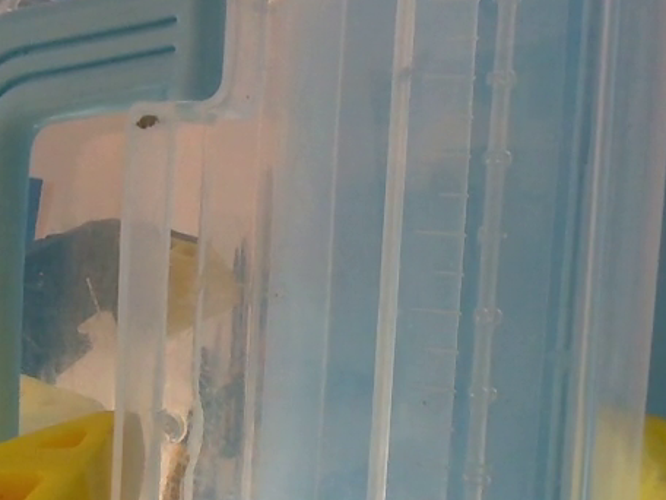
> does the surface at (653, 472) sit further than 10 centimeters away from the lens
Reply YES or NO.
NO
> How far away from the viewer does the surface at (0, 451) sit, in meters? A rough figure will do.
0.08
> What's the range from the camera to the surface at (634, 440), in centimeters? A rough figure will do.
8
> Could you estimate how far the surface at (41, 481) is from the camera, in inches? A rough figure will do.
3
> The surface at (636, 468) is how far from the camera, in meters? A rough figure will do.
0.08
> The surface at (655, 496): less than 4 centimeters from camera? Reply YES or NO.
NO
